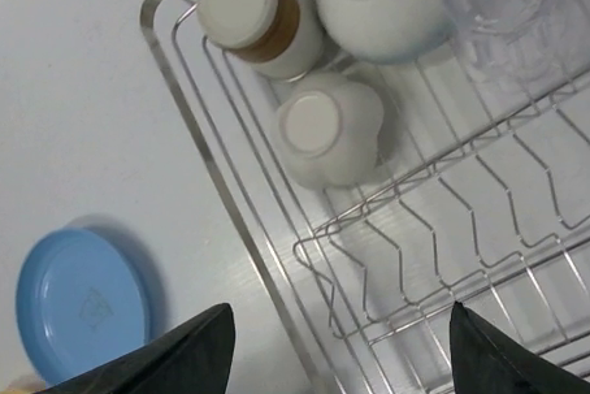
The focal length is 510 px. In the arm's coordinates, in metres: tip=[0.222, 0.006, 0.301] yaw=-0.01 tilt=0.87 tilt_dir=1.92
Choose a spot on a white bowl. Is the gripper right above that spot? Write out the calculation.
White bowl: pixel (328, 125)
Where the gripper would land: (490, 251)
Error right in the image ≈ -0.114 m
Error up in the image ≈ 0.098 m
Image right, in the arm's axes = (cos(yaw), sin(yaw)) = (cos(-0.01), sin(-0.01)) = (1.000, -0.010)
Image up, in the arm's axes = (-sin(yaw), cos(yaw)) = (0.010, 1.000)
Move = error right * image right + error up * image up = -0.114 * (1.000, -0.010) + 0.098 * (0.010, 1.000) = (-0.113, 0.099) m
New position = tip + move = (0.222, 0.006) + (-0.113, 0.099) = (0.109, 0.105) m
Length of the move = sqrt((-0.113)^2 + 0.099^2) = 0.150 m
Lined up (within 0.02 m)? 0.150 >= 0.02, so no
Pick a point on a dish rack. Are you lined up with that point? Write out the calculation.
Dish rack: pixel (582, 203)
Where the gripper would land: (490, 251)
Error right in the image ≈ 0.069 m
Error up in the image ≈ 0.039 m
Image right, in the arm's axes = (cos(yaw), sin(yaw)) = (cos(-0.01), sin(-0.01)) = (1.000, -0.010)
Image up, in the arm's axes = (-sin(yaw), cos(yaw)) = (0.010, 1.000)
Move = error right * image right + error up * image up = 0.069 * (1.000, -0.010) + 0.039 * (0.010, 1.000) = (0.069, 0.038) m
New position = tip + move = (0.222, 0.006) + (0.069, 0.038) = (0.291, 0.044) m
Length of the move = sqrt(0.069^2 + 0.038^2) = 0.079 m
Lined up (within 0.02 m)? 0.079 >= 0.02, so no
